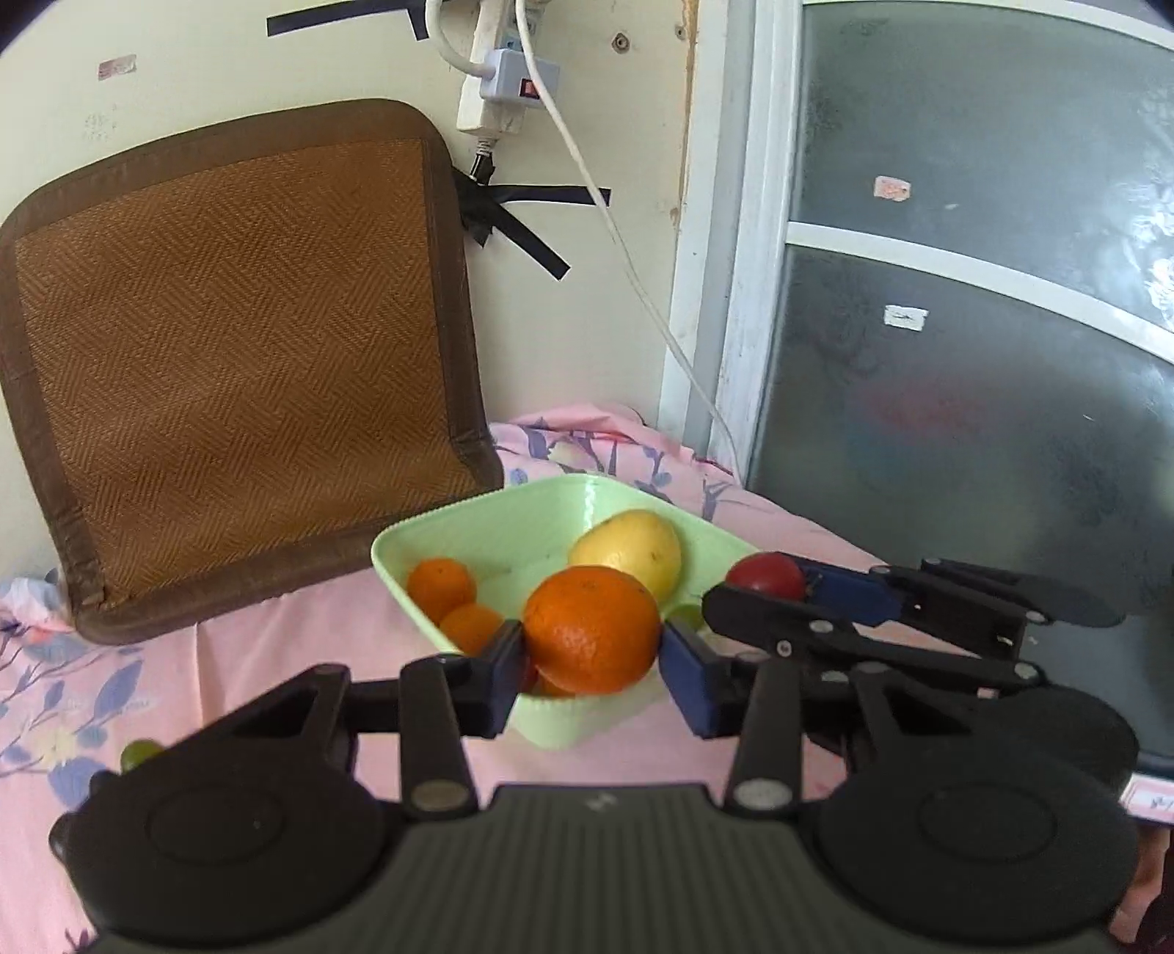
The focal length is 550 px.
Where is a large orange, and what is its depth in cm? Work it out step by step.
Position in the image: (593, 621)
Endpoints: (591, 566), (591, 694)
Apparent span = 694 - 566 = 128 px
True span: about 3.6 cm
Depth = focal length * true span / apparent span = 550 * 3.6 / 128 = 15.5 cm
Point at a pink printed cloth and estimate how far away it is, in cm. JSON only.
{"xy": [263, 643], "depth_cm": 26.7}
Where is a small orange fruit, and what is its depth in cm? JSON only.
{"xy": [442, 584], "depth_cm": 28.1}
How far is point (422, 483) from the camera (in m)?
0.425
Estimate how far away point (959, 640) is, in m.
0.157
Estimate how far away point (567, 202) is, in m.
0.454
